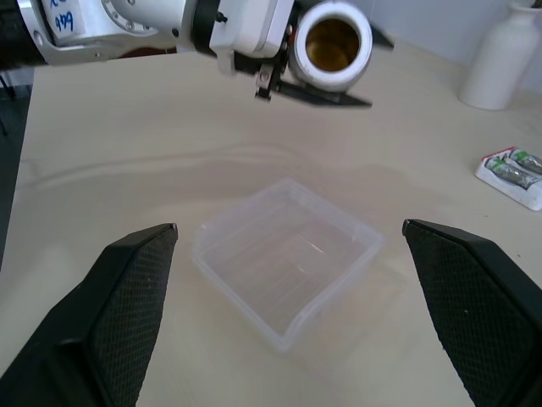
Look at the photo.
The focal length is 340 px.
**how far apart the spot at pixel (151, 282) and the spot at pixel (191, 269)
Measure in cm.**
Approximately 18.5 cm.

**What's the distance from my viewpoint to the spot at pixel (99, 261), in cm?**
Approximately 7.1 cm.

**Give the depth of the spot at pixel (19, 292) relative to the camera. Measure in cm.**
Approximately 24.2 cm.

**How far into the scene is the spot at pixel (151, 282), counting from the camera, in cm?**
Approximately 8.0 cm.

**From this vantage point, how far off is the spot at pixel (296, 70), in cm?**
Approximately 22.3 cm.

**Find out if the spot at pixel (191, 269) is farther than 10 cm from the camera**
Yep.

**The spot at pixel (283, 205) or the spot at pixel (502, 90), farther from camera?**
The spot at pixel (502, 90).

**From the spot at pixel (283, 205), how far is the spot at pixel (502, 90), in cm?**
Approximately 43.6 cm.

